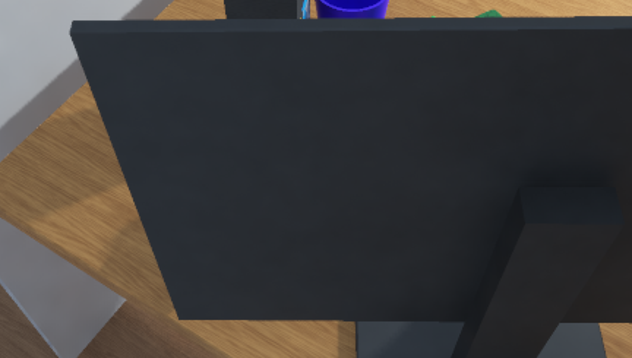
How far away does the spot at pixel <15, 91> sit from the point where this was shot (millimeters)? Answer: 886
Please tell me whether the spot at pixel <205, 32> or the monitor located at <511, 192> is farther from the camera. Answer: monitor located at <511, 192>
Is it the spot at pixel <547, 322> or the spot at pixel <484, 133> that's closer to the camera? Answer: spot at pixel <484, 133>
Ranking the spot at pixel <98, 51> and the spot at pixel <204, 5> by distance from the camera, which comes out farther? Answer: spot at pixel <204, 5>
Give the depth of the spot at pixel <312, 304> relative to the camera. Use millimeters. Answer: 569
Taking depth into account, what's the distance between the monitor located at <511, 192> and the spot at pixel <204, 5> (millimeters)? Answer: 599
